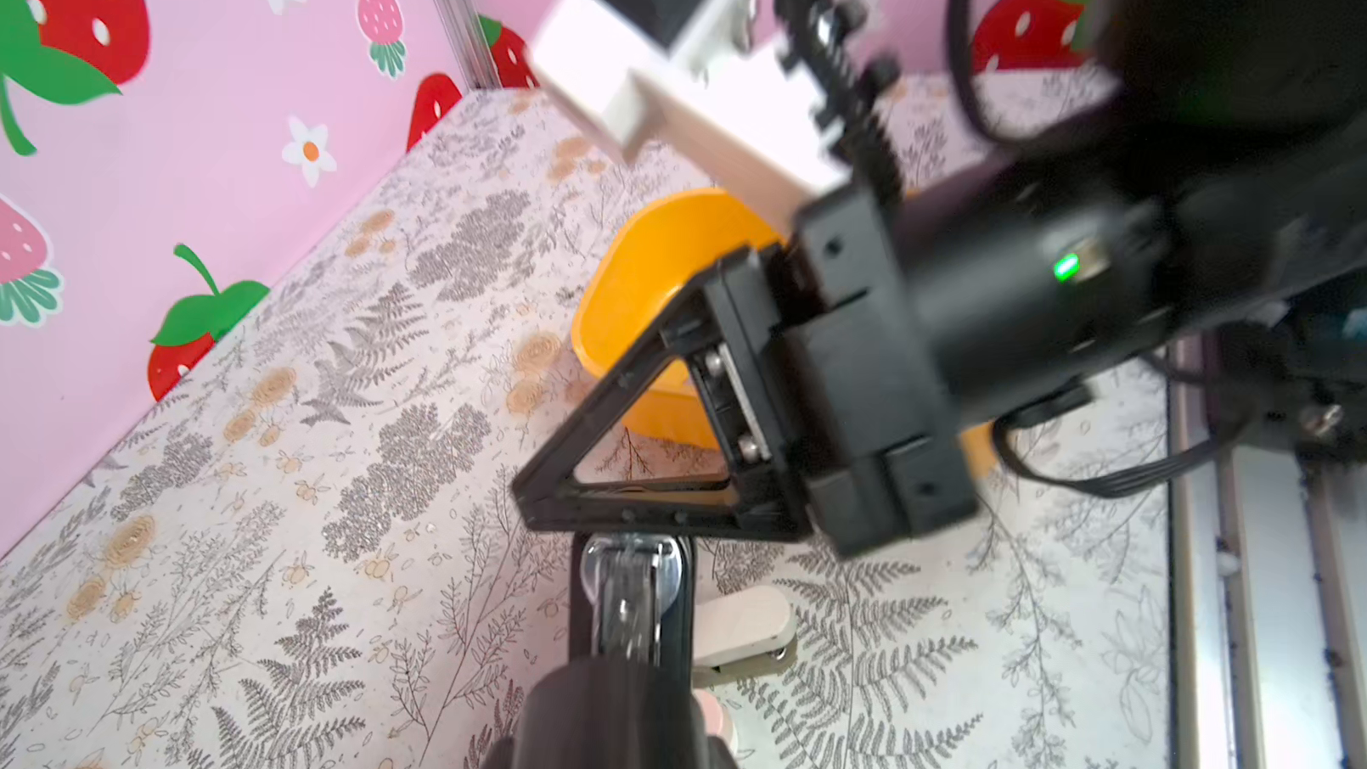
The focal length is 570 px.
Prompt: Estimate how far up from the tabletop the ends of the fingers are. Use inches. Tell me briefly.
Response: The tips are 7.2 inches up.

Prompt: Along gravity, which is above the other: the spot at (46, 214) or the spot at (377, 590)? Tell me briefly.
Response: The spot at (46, 214) is higher.

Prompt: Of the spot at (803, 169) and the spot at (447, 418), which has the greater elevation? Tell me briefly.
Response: It's the spot at (803, 169).

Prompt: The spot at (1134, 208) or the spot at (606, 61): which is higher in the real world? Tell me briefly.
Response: The spot at (606, 61) is higher.

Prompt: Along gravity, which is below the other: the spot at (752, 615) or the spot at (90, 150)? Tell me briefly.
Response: The spot at (752, 615) is lower.

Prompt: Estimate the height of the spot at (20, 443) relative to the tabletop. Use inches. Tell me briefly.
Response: It's 1.4 inches up.

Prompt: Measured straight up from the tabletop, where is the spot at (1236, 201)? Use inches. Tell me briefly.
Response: It's 7.7 inches up.

